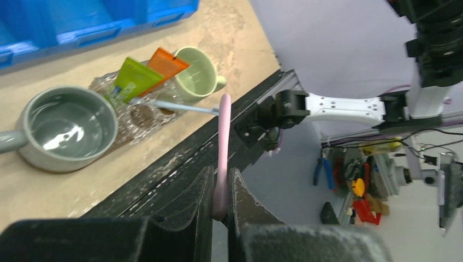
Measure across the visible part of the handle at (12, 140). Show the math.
Physical span ≈ 2.0 cm
Opposite edges: (12, 131), (14, 150)
Span in the image = √((14 - 12)² + (150 - 131)²) = 19 px
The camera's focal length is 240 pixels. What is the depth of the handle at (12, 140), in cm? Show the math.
Depth = focal length · physical span / span in the image = 240 · 2.0 / 19 = 25.3 cm
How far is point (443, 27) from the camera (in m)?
0.281
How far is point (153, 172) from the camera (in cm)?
44.6
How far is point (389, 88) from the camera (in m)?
0.700
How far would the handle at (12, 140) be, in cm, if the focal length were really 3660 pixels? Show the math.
Depth = focal length · physical span / span in the image = 3660 · 2.0 / 19 = 385.3 cm
